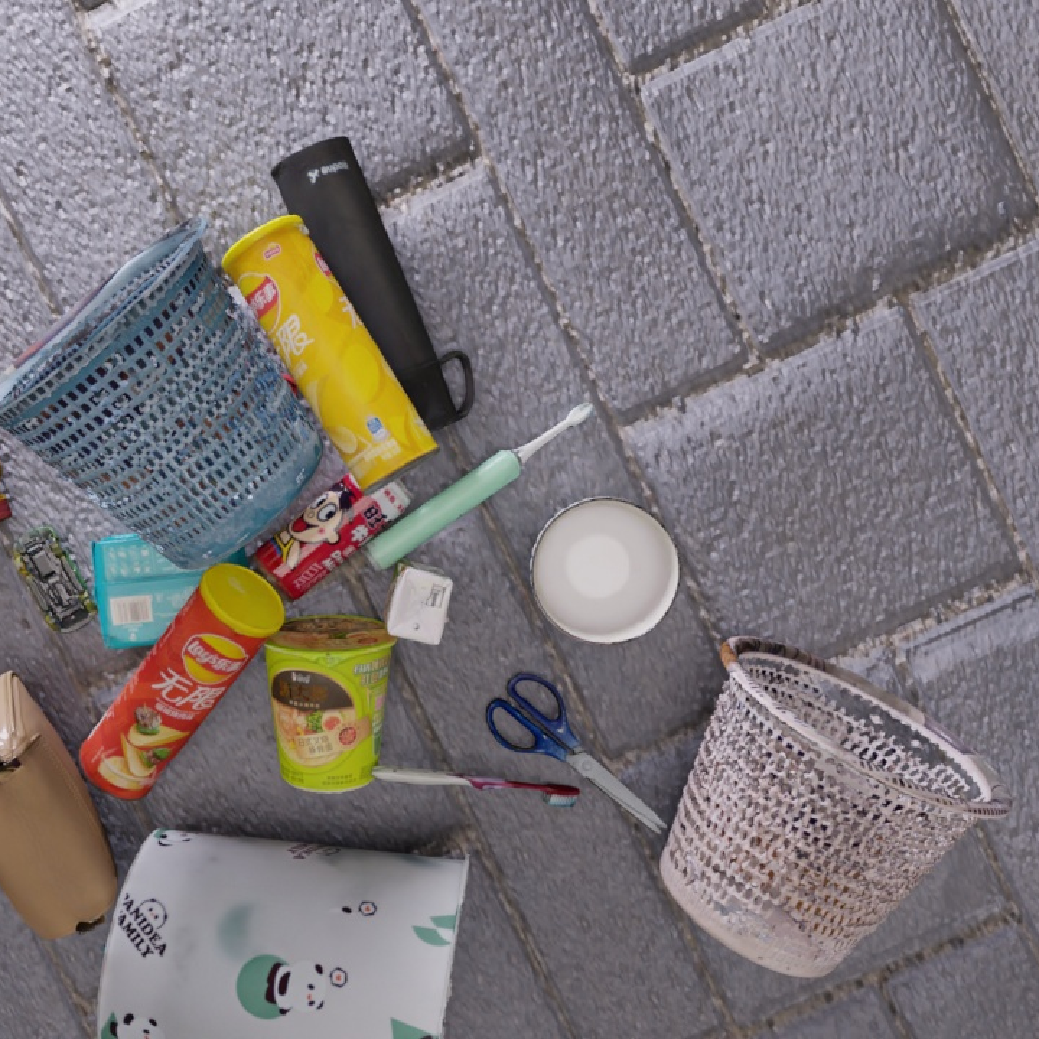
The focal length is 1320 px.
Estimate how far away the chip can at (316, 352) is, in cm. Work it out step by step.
Opposite edges: (254, 230), (401, 471)
Real size across the line of sight ≈ 21.6 cm
Size in the image = √((401 − 254)² + (471 − 230)²) = 282 px
Depth = focal length × real size / size in the image = 1320 × 21.6 / 282 = 101.1 cm
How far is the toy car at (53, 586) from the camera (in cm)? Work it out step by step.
Opposite edges: (29, 532), (80, 627)
Real size across the line of sight ≈ 9.0 cm
Size in the image = √((80 − 29)² + (627 − 532)²) = 108 px
Depth = focal length × real size / size in the image = 1320 × 9.0 / 108 = 110.0 cm
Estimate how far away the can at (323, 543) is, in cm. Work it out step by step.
Opposite edges: (272, 583), (396, 480)
Real size across the line of sight ≈ 13.1 cm
Size in the image = √((396 − 272)² + (583 − 480)²) = 161 px
Depth = focal length × real size / size in the image = 1320 × 13.1 / 161 = 107.4 cm
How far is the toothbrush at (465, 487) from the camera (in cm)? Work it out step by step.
Opposite edges: (369, 564), (592, 405)
Real size across the line of sight ≈ 22.2 cm
Size in the image = √((592 − 369)² + (564 − 405)²) = 274 px
Depth = focal length × real size / size in the image = 1320 × 22.2 / 274 = 106.9 cm
